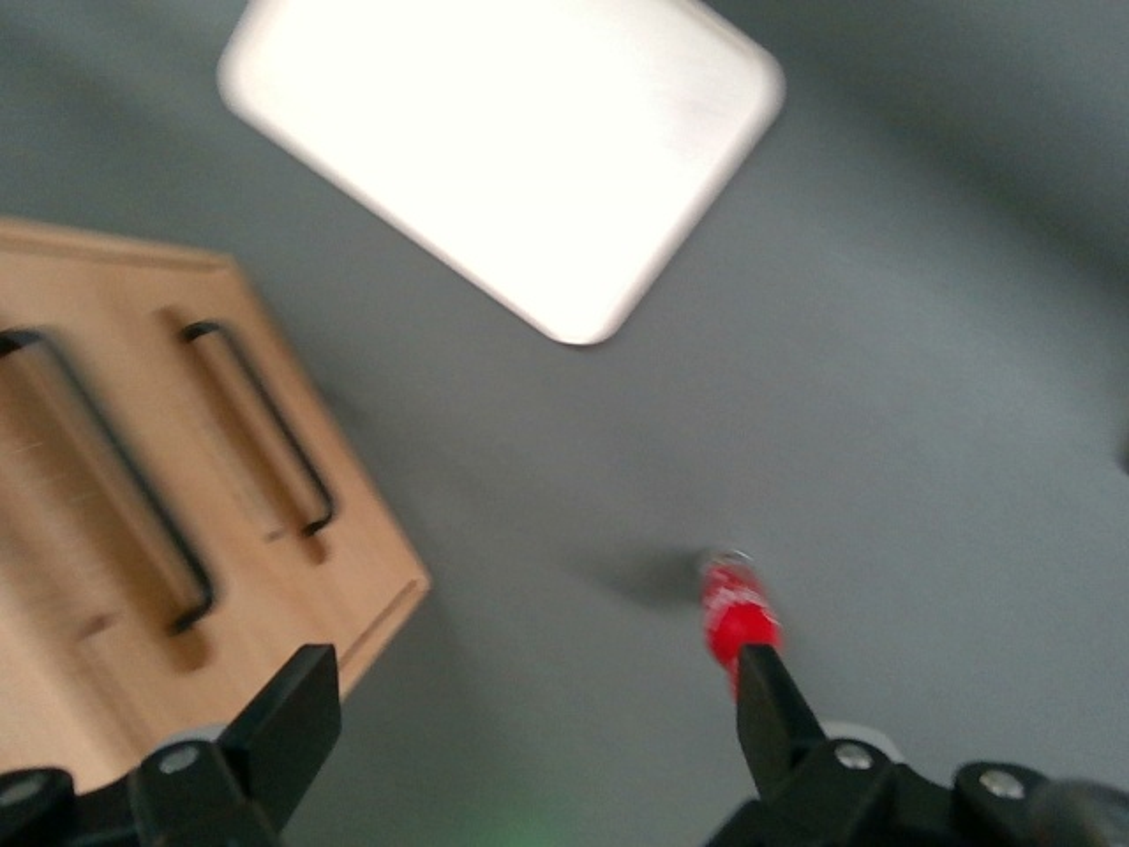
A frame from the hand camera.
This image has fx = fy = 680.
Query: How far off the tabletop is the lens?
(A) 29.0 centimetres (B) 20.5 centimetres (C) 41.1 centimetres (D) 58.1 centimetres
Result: (D) 58.1 centimetres
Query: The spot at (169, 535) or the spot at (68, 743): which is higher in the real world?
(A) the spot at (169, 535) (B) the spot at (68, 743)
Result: (B) the spot at (68, 743)
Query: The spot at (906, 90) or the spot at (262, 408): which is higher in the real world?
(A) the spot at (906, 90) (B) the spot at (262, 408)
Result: (B) the spot at (262, 408)
